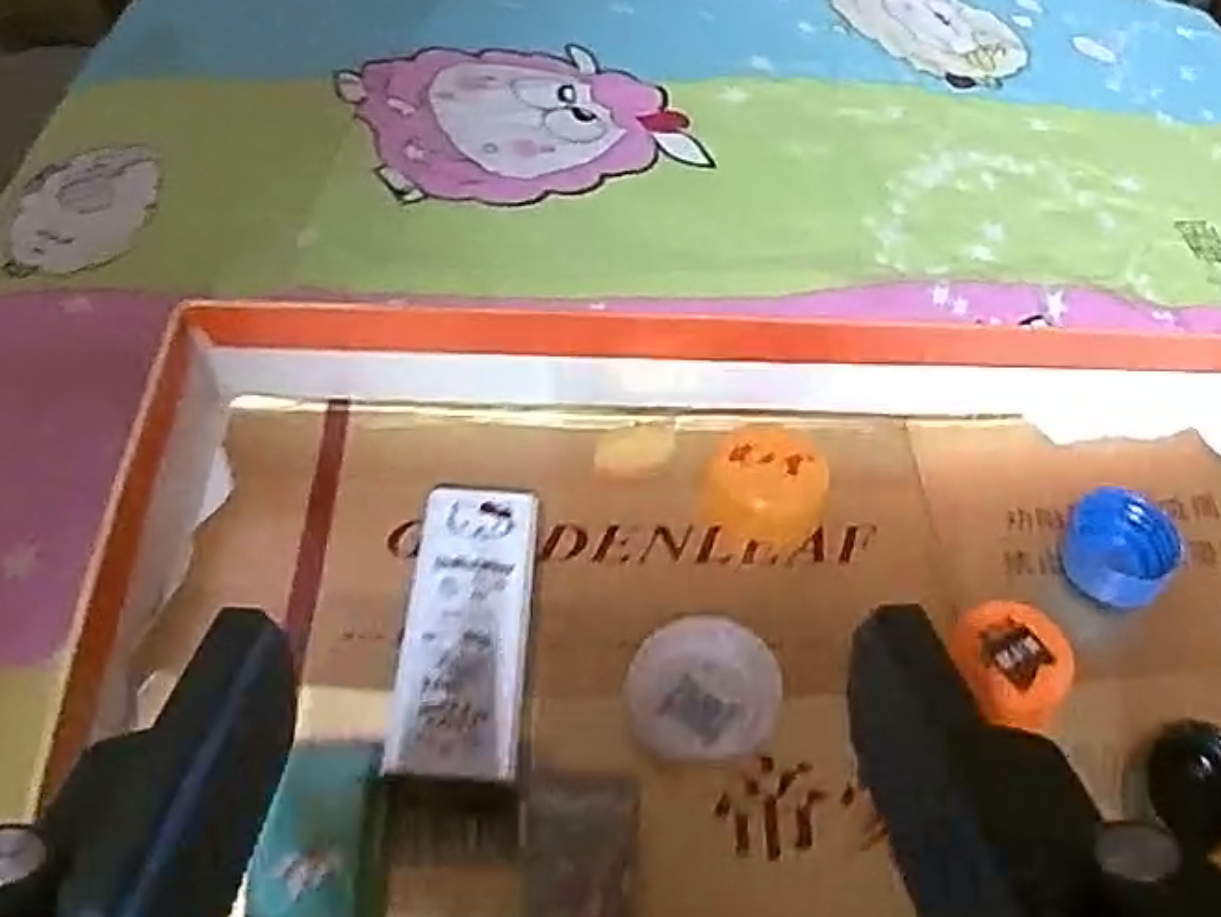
[request] Scanning this photo from bottom to top, which of the white round lid or the blue cap @ 1123,546 do you reach last?
[reply] the blue cap
[request] If a detector's box slid from the white round lid onto the blue cap @ 1123,546 by mistake, did it slide left or right?
[reply] right
[request] When the white round lid is pulled away from the blue cap @ 1123,546, which side of the white round lid goes last, left or right?
[reply] right
[request] If the robot must leave behind whichever item appears nearer the top of the photo, which of the blue cap @ 1123,546 or the white round lid does it take?
[reply] the white round lid
